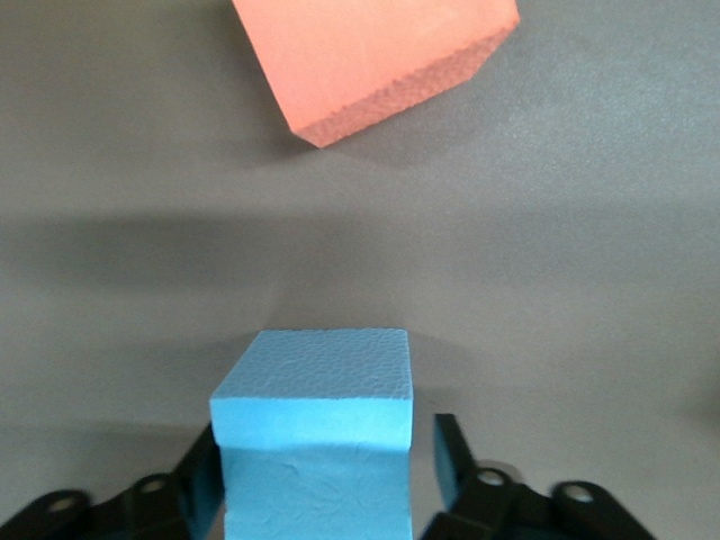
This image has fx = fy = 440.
[INFO] claw tip to the blue cube at column 312, row 432 distance (inches): 1.8
